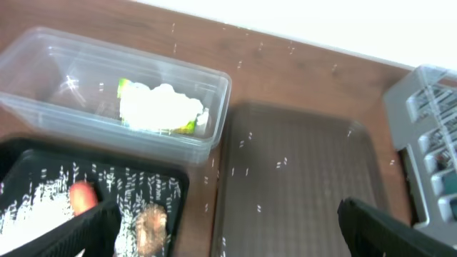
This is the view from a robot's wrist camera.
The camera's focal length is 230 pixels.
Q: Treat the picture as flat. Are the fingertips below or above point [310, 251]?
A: above
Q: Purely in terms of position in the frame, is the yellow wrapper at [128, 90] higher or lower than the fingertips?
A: higher
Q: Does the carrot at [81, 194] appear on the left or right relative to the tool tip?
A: left
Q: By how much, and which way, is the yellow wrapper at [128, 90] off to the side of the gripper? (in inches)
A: 6.6 inches to the left
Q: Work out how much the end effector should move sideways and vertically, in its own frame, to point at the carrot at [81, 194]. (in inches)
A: 7.8 inches to the left, 5.6 inches down
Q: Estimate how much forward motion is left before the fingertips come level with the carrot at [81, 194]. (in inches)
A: 6.6 inches
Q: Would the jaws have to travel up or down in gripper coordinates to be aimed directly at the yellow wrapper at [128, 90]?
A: down
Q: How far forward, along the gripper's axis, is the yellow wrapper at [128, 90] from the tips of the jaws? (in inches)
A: 11.7 inches
